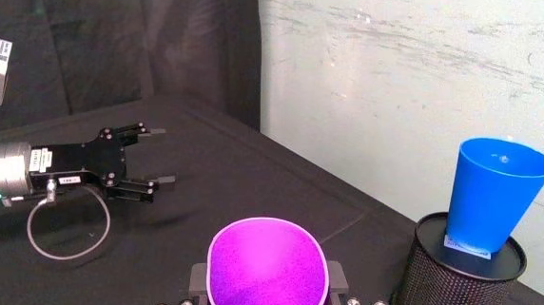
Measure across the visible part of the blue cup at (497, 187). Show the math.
True size: about 9.3 cm
Edge pixels: (486, 251), (506, 140)
Size in the image = sqrt((506 - 486)^2 + (251 - 140)^2) = 113 px
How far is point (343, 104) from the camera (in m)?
0.889
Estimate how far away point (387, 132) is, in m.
0.805
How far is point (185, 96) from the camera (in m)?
0.894
